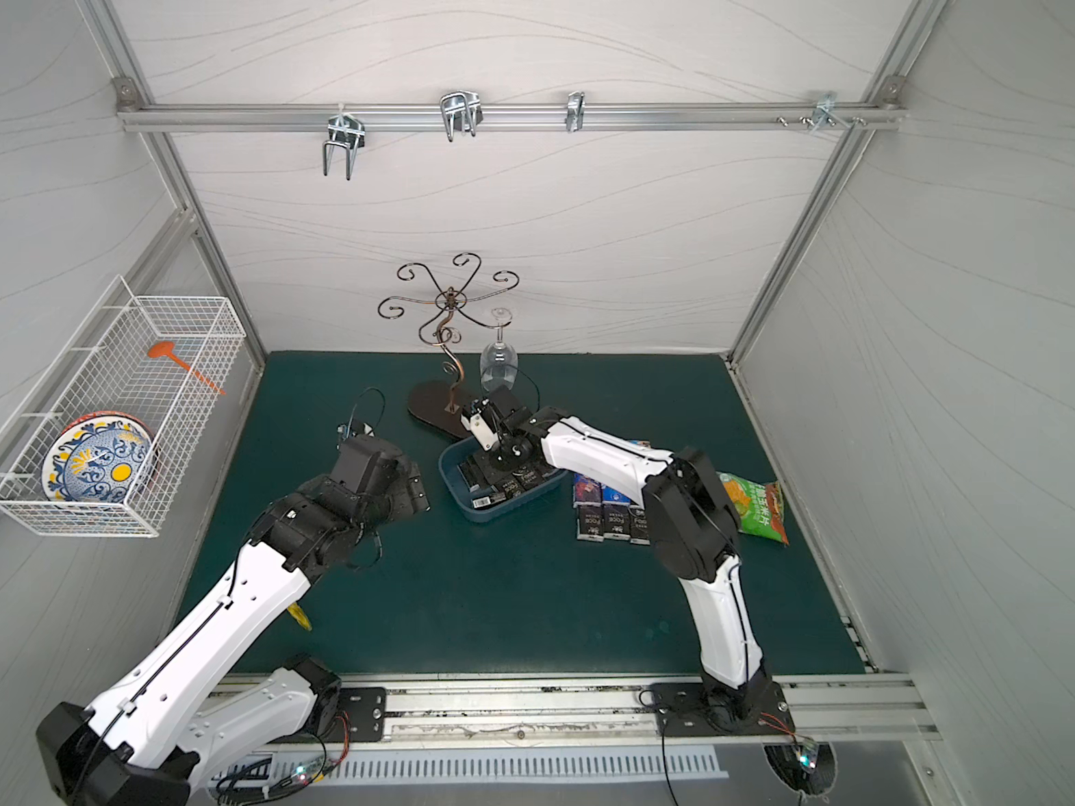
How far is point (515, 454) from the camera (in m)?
0.724
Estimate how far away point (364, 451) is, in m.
0.552
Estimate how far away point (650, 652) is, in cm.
82.8
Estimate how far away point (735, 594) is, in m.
0.597
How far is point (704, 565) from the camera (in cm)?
55.2
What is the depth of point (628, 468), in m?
0.593
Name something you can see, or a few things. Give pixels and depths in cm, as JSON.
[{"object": "yellow banana toy", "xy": [294, 610], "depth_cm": 80.1}, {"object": "metal scroll cup stand", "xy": [440, 330], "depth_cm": 95.9}]
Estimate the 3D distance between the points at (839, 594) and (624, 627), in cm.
42.8
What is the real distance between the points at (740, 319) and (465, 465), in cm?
78.8
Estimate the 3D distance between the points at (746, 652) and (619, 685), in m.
0.231
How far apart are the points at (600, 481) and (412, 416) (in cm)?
56.9
